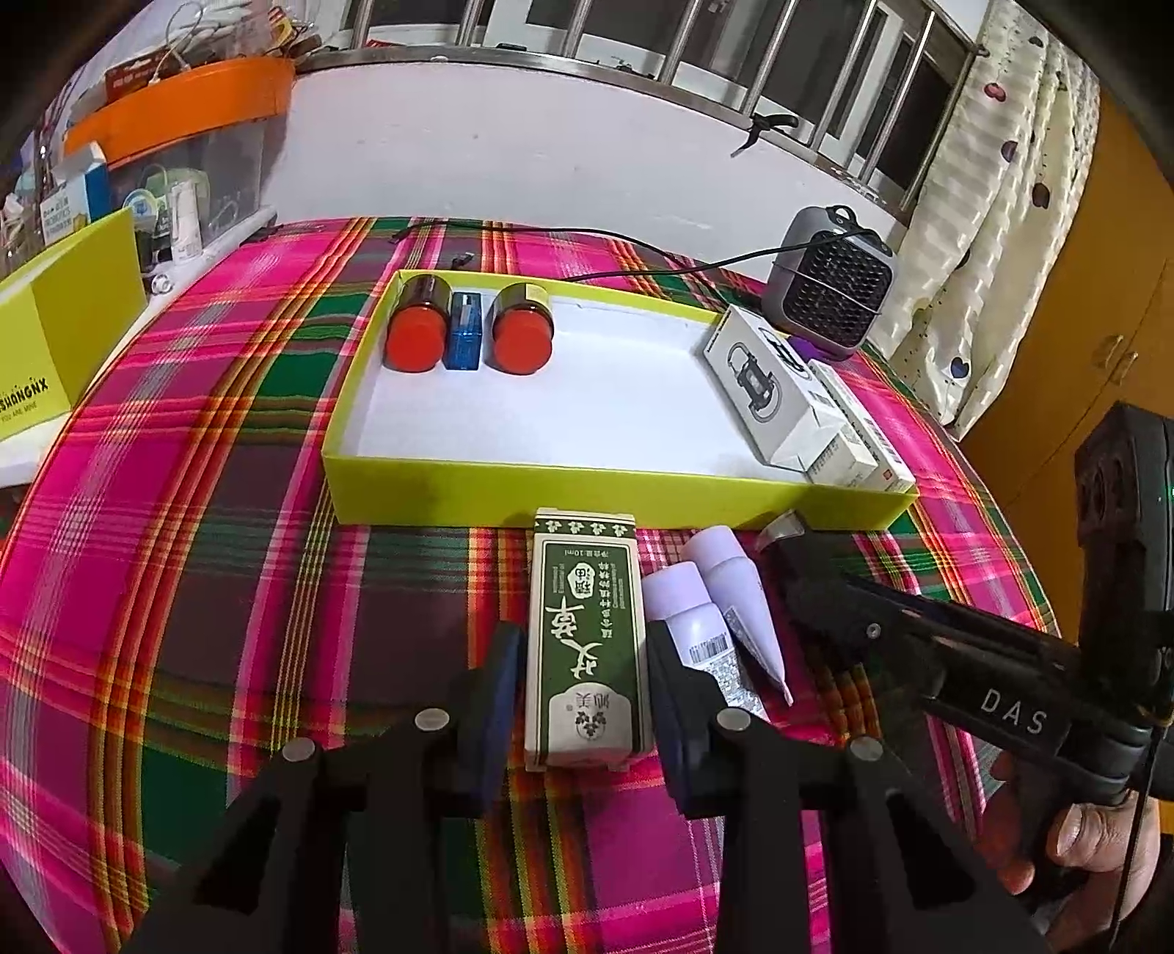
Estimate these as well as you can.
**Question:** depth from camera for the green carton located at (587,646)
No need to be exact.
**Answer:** Approximately 11 centimeters

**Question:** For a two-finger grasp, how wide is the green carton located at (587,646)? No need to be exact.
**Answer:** Approximately 3 centimeters

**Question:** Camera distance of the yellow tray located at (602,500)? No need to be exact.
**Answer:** Approximately 16 centimeters

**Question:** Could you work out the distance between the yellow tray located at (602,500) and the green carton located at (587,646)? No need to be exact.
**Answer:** Approximately 6 centimeters

